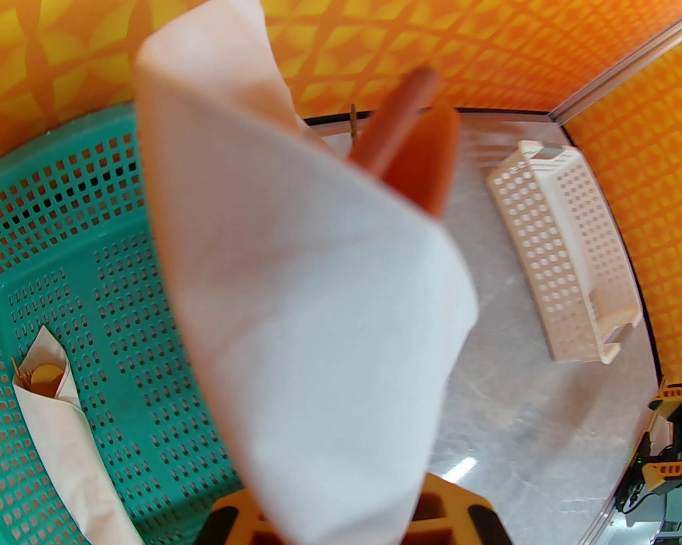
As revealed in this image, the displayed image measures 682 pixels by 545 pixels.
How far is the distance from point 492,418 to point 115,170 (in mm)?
422

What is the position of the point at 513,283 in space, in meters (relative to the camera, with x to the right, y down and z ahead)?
(0.213, -0.001, 0.410)

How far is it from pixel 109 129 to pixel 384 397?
0.233 meters

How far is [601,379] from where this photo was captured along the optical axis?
0.451m

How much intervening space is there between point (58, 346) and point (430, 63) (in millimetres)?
465

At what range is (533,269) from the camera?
1.333 ft

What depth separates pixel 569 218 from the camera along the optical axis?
1.662ft

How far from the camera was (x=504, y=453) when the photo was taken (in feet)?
1.112

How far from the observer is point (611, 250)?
45.0 cm

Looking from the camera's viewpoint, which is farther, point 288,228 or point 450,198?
point 450,198

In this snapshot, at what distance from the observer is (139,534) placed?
0.617ft

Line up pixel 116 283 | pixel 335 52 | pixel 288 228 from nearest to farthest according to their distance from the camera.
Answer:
pixel 288 228 < pixel 116 283 < pixel 335 52

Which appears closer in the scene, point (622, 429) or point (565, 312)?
point (565, 312)

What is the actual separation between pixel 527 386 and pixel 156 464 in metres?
0.400

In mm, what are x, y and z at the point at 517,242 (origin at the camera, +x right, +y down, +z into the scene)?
(225, -54, 421)

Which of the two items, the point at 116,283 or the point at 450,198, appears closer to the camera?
the point at 116,283

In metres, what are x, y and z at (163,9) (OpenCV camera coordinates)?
(-0.116, -0.177, 0.149)

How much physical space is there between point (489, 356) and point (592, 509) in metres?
0.402

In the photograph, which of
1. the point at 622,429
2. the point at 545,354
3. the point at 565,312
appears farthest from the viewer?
the point at 622,429

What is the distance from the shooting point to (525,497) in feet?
1.100

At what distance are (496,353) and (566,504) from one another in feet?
0.961

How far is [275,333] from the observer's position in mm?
45

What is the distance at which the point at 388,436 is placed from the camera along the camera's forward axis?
49 millimetres
